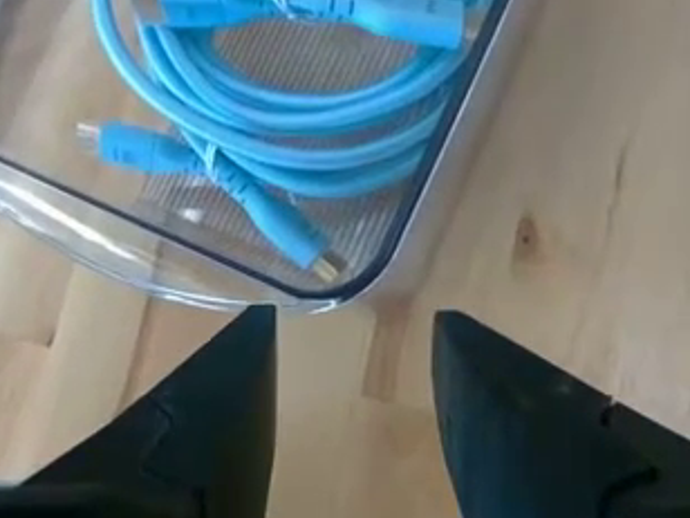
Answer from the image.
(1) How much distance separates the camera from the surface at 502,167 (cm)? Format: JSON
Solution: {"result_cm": 27.8}
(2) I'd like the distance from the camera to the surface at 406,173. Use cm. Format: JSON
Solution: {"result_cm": 25.2}
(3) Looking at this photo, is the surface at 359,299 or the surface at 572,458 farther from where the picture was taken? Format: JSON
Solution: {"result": "surface at 359,299"}
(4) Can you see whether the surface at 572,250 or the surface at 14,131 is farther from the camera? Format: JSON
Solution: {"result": "surface at 14,131"}
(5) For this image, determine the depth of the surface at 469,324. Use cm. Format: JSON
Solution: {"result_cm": 10.2}
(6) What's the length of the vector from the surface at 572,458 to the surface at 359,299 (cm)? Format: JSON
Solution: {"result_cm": 21.1}
